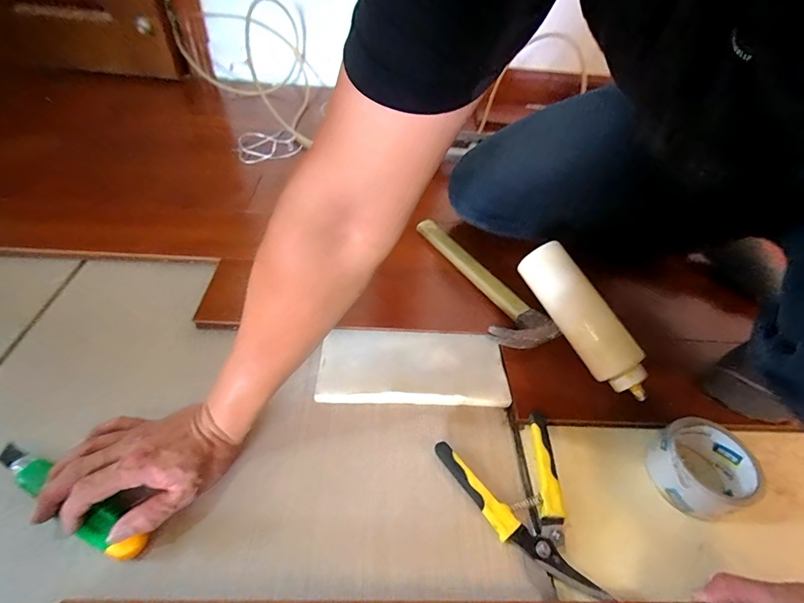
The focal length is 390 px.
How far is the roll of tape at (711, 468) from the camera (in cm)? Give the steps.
Edges: (666, 426), (745, 504)
True size across the line of sight ≈ 11.9 cm
Apparent size = √((745 − 666)² + (504 − 426)²) = 111 px
Depth = focal length × true size / apparent size = 390 × 11.9 / 111 = 41.8 cm
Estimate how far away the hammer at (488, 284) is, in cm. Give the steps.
Edges: (416, 225), (553, 340)
True size across the line of sight ≈ 26.0 cm
Apparent size = √((553 − 416)² + (340 − 225)²) = 179 px
Depth = focal length × true size / apparent size = 390 × 26.0 / 179 = 56.6 cm
